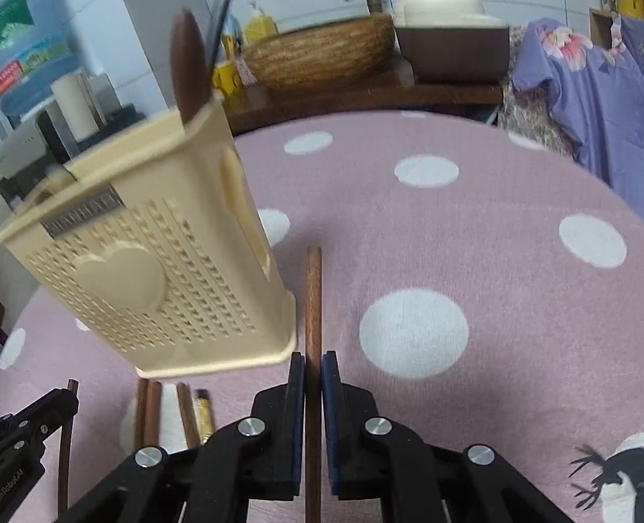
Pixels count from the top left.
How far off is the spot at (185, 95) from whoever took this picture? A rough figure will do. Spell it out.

twelve centimetres

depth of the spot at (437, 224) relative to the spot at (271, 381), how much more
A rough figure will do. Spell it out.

seven centimetres

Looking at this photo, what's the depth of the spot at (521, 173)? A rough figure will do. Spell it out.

thirty centimetres

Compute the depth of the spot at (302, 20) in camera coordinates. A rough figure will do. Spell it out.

eighty-seven centimetres

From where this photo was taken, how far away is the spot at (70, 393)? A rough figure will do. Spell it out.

sixteen centimetres

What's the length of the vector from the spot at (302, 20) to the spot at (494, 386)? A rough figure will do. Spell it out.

one hundred eleven centimetres

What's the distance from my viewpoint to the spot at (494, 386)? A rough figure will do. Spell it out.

sixteen centimetres

